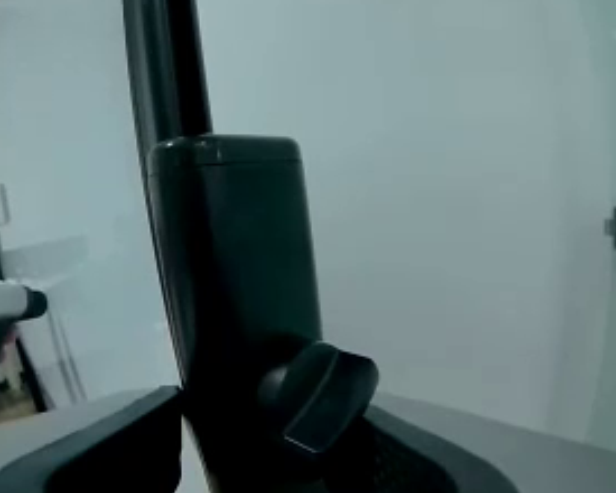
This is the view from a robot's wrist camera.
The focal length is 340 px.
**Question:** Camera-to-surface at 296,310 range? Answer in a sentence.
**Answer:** The z-distance from the camera to the surface at 296,310 is 7.8 cm.

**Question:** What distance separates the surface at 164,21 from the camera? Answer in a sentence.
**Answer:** The camera is separated from the surface at 164,21 by 7.1 cm.

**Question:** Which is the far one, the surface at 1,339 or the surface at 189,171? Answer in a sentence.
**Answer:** In this photo, of the surface at 1,339 and the surface at 189,171, the more distant one is the surface at 1,339.

